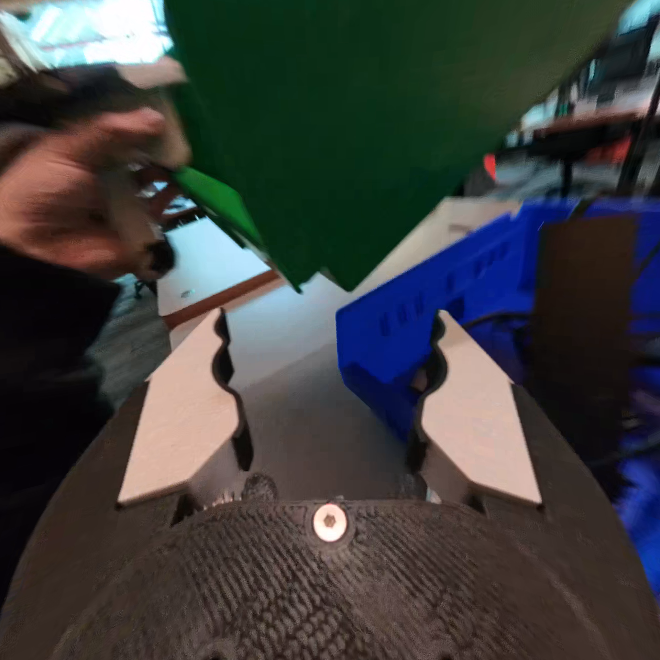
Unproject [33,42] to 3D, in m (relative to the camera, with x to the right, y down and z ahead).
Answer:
(-3.641, -3.535, 3.405)

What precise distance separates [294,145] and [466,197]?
2.955 meters

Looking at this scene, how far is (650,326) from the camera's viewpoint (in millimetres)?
263

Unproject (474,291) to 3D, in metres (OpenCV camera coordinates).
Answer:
(0.166, -0.044, 0.319)

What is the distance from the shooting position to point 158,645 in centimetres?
3.7

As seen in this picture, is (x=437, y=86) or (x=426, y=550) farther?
(x=437, y=86)

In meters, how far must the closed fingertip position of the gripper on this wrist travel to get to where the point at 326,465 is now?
0.155

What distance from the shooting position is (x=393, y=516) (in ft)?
0.166

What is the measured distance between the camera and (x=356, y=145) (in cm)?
8.8

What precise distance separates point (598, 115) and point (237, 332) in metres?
1.706

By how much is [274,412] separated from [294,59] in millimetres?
285

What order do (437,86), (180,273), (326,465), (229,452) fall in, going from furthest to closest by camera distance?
(180,273), (326,465), (437,86), (229,452)

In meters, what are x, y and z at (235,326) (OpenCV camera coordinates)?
(-0.163, -0.007, 0.481)

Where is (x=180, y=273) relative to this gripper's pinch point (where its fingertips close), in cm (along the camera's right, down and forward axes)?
(-40.3, -13.8, 59.3)

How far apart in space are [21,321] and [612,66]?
126.79 inches

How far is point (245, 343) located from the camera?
0.427 metres

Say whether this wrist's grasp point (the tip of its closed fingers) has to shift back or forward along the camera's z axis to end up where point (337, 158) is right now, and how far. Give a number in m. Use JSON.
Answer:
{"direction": "back", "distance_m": 0.065}

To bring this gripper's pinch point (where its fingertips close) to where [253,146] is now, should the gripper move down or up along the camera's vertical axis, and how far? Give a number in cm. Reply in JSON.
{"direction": "up", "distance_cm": 3.3}

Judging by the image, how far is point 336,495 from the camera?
0.707 feet

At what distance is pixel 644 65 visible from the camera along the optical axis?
1771 mm

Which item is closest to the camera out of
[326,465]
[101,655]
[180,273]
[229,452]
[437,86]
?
[101,655]

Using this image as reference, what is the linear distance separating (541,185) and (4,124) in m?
3.717

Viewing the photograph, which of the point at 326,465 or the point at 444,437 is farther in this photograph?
the point at 326,465

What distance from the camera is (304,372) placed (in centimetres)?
34.2

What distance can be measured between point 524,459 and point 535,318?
132mm

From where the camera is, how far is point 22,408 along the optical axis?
0.519ft

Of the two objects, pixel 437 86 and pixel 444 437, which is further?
pixel 437 86
